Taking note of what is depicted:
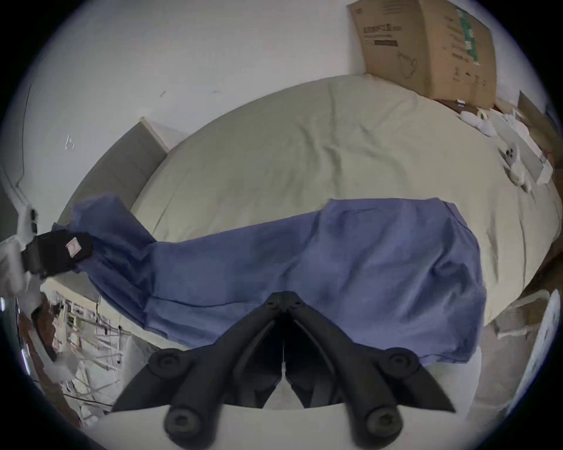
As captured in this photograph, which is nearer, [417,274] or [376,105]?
[417,274]

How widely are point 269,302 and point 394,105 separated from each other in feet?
1.85

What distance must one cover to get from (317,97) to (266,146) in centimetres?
35.2

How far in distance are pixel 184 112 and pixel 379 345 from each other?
137.5cm

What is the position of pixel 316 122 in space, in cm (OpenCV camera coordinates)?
(8.9, -26.3, 37.0)

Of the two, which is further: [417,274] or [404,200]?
[404,200]

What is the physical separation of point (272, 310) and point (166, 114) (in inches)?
54.16

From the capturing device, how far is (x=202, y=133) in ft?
2.60

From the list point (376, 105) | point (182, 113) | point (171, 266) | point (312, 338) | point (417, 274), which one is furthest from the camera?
point (182, 113)

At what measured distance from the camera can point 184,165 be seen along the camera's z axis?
567mm

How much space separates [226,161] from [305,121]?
24.4 cm

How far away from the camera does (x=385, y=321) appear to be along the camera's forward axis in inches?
4.61

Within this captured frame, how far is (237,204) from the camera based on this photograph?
29.5 cm

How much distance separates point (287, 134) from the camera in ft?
1.25

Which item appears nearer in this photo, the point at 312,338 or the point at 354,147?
the point at 312,338

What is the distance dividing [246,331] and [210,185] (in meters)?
0.38

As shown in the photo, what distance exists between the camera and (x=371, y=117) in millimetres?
314

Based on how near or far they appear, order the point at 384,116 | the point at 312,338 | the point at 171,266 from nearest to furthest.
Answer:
the point at 312,338 → the point at 171,266 → the point at 384,116

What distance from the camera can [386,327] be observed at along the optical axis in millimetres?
114

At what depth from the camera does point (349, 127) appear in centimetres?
31.2

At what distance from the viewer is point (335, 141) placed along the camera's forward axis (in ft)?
0.97

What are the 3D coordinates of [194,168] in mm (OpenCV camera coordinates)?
(-291, -192, 492)

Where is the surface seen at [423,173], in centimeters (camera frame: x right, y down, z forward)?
(22.1, -8.1, 19.0)
